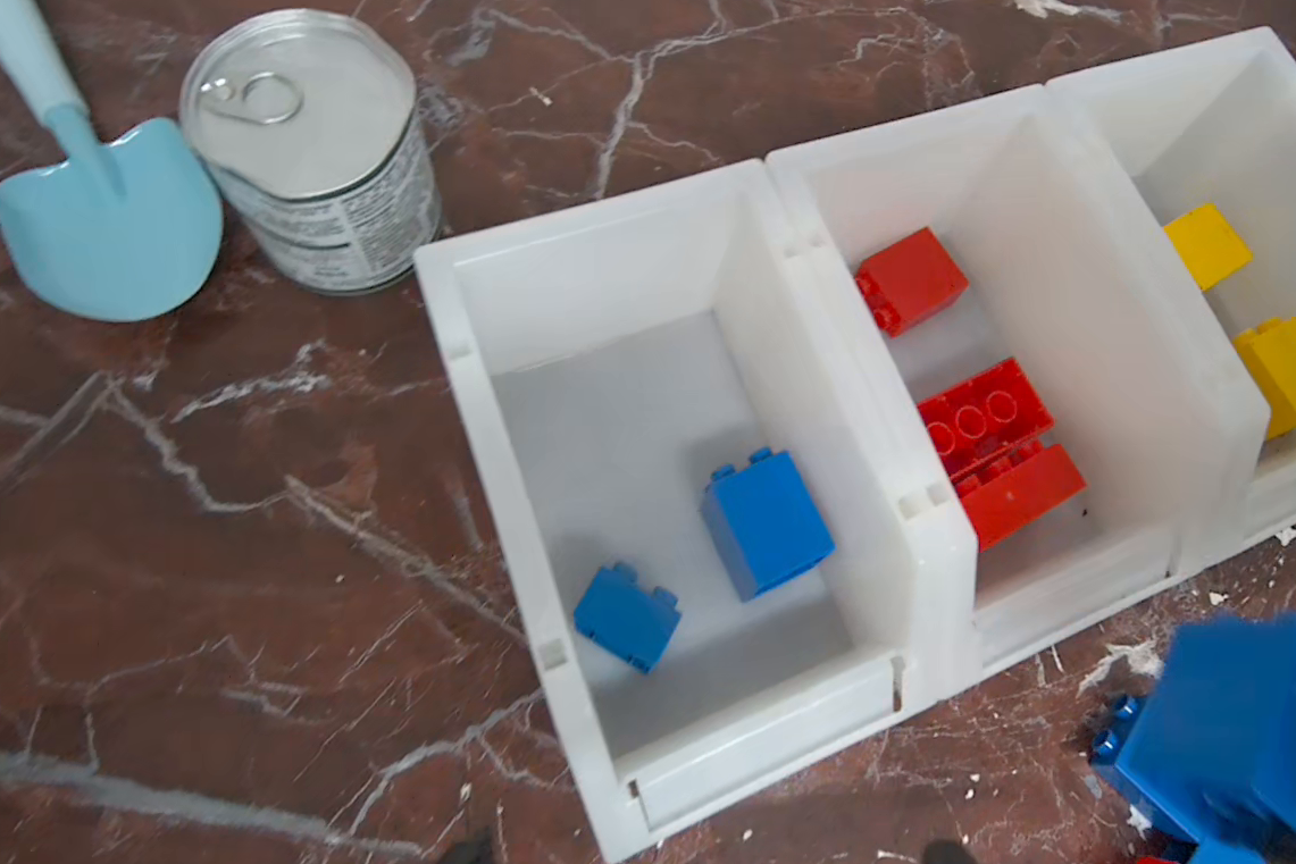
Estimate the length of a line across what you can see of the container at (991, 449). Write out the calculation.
Real size: about 18.4 cm
Opposite edges: (890, 122), (1051, 644)
Size in pixels = sqrt((1051 - 890)^2 + (644 - 122)^2) = 546 px
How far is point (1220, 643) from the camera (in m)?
0.179
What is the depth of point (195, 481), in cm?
28.1
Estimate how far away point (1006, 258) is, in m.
0.328
